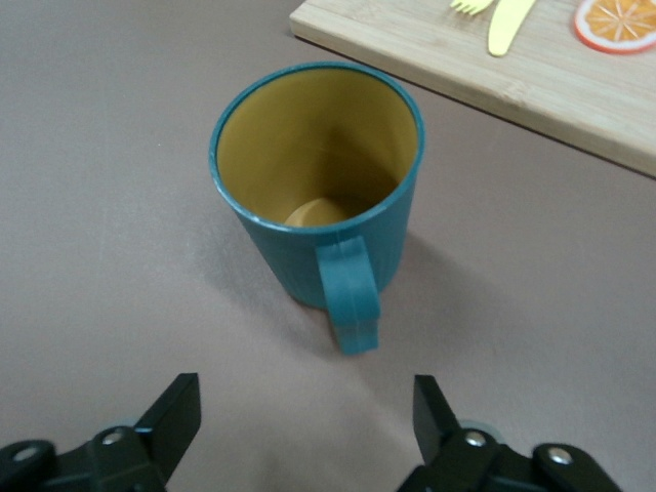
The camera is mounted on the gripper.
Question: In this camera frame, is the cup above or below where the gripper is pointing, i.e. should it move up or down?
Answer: up

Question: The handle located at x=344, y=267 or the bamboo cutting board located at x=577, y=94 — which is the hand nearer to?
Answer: the handle

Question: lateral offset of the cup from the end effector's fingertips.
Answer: 3 millimetres to the right

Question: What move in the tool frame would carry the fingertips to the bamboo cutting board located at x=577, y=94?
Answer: 167 millimetres to the right, 153 millimetres up, 100 millimetres forward

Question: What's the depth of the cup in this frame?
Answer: roughly 208 millimetres

